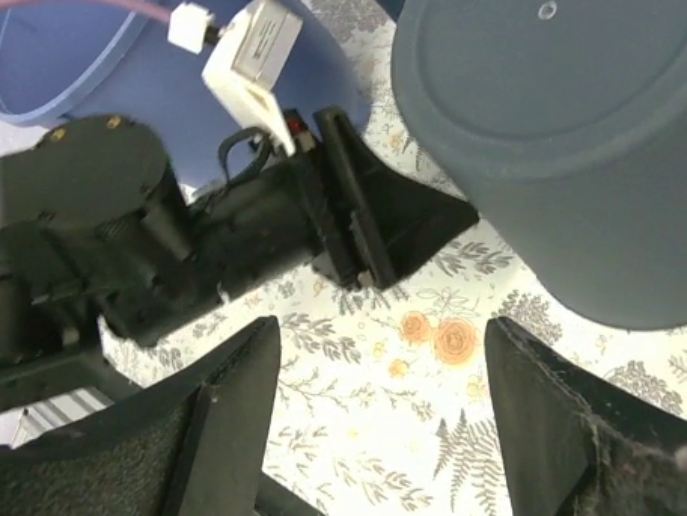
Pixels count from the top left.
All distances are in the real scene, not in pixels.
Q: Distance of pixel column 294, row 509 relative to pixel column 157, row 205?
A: 399 mm
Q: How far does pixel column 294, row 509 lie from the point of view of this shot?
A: 545 mm
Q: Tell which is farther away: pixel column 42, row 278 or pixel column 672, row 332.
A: pixel column 672, row 332
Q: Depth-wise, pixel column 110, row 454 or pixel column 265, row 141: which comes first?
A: pixel column 110, row 454
